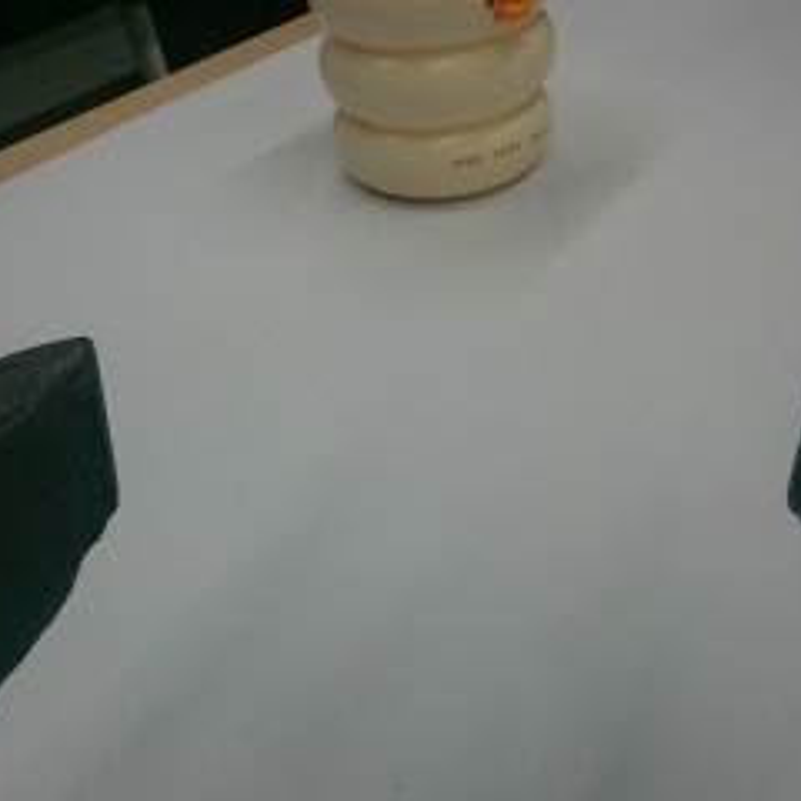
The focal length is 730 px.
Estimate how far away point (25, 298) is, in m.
0.31
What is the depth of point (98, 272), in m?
0.32
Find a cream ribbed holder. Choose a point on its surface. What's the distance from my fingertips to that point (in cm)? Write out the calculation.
Where the fingertips would meet: at (465, 413), depth ~ 11.2 cm
Cream ribbed holder: at (438, 65), depth ~ 28.2 cm
Ahead = object depth - fingertip depth = 28.2 - 11.2 = 17.0 cm
Right of the fingertips ~ 0.5 cm
Down from the fingertips ~ -13.3 cm
Total distance = sqrt(ahead**2 + right**2 + down**2) = sqrt(17.0**2 + 0.5**2 + (-13.3)**2) = 21.6 cm
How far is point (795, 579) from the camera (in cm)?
17.6
